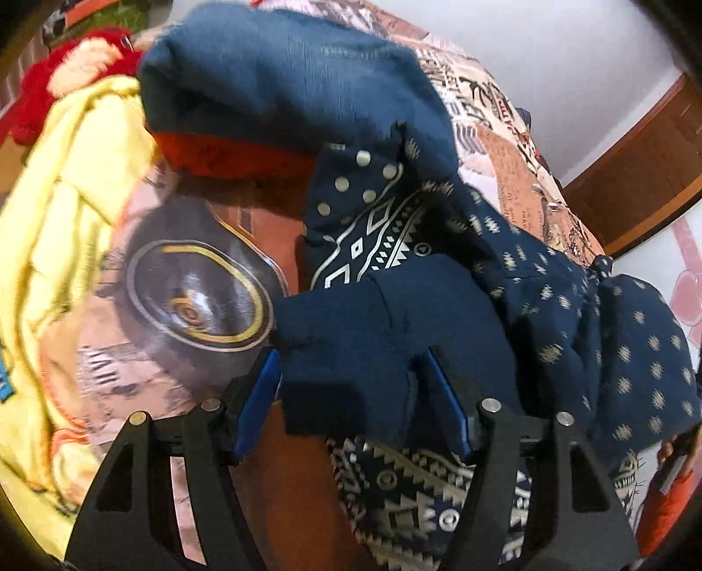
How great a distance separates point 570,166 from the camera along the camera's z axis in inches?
59.58

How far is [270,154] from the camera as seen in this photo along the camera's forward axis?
191 mm

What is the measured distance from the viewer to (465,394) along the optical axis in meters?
0.076

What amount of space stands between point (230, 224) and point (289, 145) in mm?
73

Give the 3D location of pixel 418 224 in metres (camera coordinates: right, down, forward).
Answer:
(0.045, -0.040, 0.176)

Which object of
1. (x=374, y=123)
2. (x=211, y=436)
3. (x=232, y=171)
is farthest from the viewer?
(x=232, y=171)

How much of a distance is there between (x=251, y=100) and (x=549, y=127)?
206.5 centimetres

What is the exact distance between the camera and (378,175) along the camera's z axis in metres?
0.151

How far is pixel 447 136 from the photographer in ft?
0.564

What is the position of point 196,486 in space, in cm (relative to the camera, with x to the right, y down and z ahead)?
(-3.6, 4.7, 4.1)

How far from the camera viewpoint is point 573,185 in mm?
1544

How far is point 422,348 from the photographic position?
12.1 cm

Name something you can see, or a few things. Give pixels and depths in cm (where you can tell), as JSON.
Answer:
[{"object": "yellow cloth", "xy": [53, 229]}, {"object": "navy patterned garment", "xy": [518, 308], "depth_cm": 14.1}]

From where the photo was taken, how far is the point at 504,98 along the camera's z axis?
470 mm

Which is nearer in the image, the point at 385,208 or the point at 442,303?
the point at 442,303

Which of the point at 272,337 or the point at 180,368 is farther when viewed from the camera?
the point at 272,337

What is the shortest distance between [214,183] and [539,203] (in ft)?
1.220

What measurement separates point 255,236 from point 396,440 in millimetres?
163
